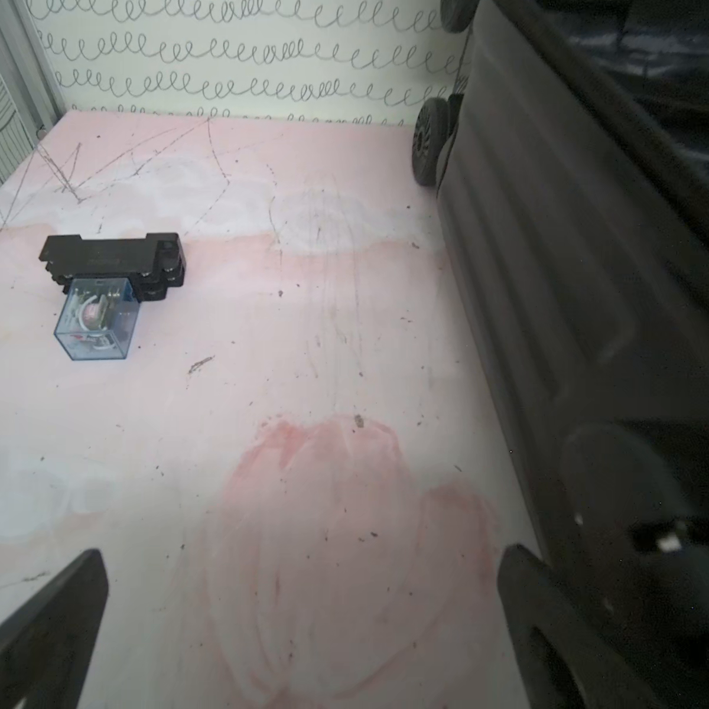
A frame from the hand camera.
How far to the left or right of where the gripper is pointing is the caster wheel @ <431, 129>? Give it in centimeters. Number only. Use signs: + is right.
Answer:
+8.5
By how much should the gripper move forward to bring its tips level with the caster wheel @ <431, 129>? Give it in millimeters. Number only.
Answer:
241
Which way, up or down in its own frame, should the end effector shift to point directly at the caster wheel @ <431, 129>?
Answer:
up
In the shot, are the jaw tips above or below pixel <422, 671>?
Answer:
above
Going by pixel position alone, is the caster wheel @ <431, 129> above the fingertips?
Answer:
yes
